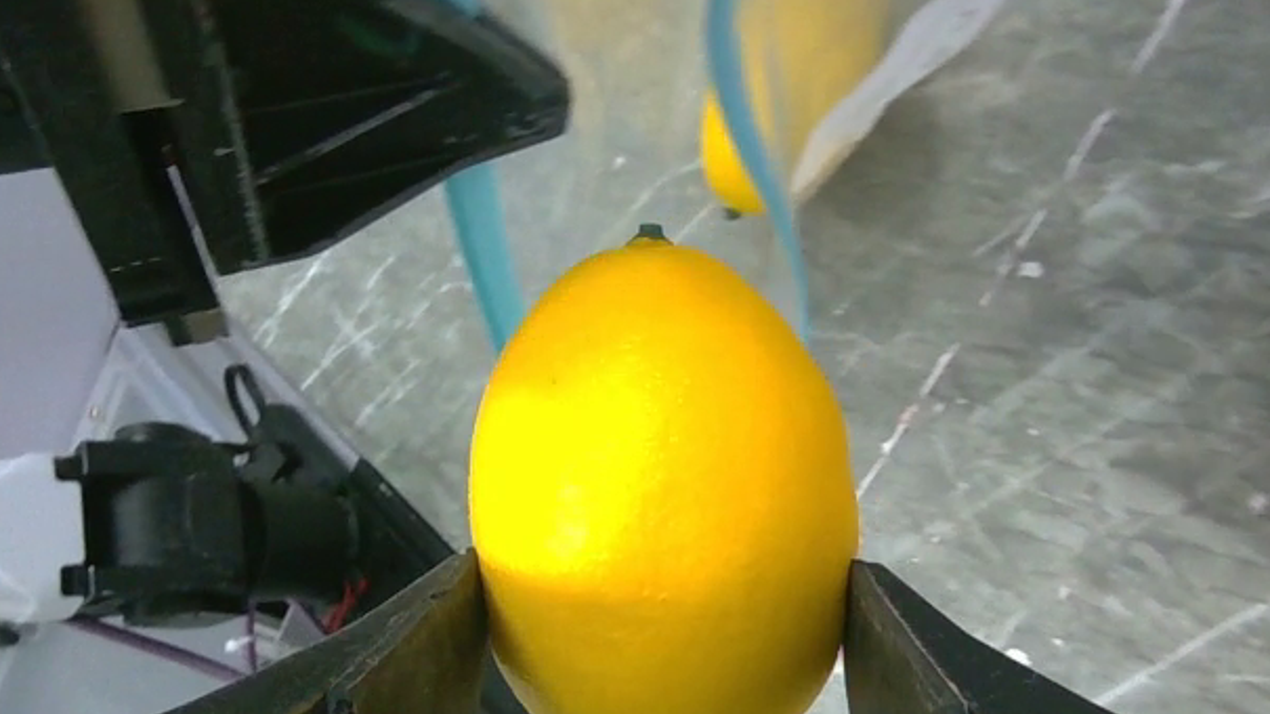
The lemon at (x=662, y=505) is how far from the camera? 12.1 centimetres
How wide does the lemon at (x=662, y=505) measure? 6.3 centimetres
